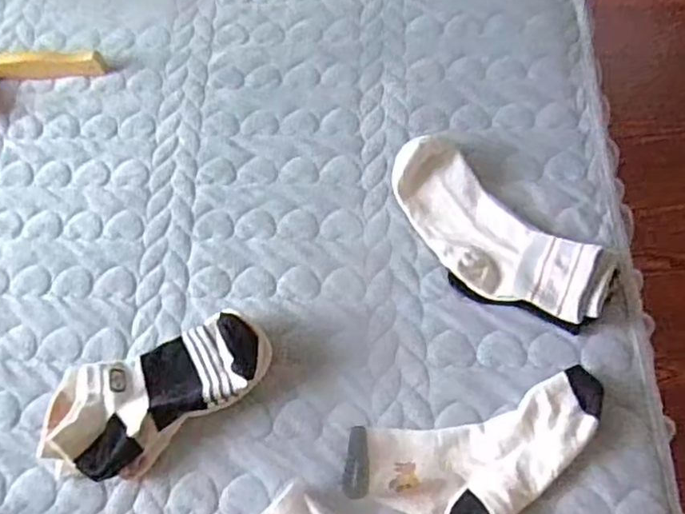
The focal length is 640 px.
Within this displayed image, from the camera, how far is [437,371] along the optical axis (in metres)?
0.562

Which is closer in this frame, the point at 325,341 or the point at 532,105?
the point at 325,341

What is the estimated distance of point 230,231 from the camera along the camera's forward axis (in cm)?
65.2

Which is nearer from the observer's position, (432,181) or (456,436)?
(456,436)

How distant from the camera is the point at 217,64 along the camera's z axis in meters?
0.755

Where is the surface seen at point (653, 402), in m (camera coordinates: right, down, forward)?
(0.260, 0.122, 0.529)

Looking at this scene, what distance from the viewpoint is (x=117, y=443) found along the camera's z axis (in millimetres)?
535

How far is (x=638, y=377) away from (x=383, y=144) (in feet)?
1.097

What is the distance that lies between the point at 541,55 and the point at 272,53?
1.002 ft

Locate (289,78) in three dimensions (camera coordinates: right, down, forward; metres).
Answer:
(-0.060, -0.203, 0.733)

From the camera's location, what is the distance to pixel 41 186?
70.3 centimetres

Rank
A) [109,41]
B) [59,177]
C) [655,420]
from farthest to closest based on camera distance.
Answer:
1. [109,41]
2. [59,177]
3. [655,420]

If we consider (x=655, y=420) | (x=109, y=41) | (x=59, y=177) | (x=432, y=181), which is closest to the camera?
(x=655, y=420)

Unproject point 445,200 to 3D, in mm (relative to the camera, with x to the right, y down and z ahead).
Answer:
(100, -55, 617)

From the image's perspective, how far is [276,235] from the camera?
0.645m

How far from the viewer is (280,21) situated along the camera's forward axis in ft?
2.530

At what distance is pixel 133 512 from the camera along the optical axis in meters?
0.532

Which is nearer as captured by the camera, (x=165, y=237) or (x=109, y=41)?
(x=165, y=237)

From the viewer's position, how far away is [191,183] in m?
0.685

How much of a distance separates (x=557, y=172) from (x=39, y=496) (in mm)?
553

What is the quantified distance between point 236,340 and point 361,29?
0.409 meters

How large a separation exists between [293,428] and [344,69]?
402mm

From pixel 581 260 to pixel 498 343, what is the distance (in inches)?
3.99
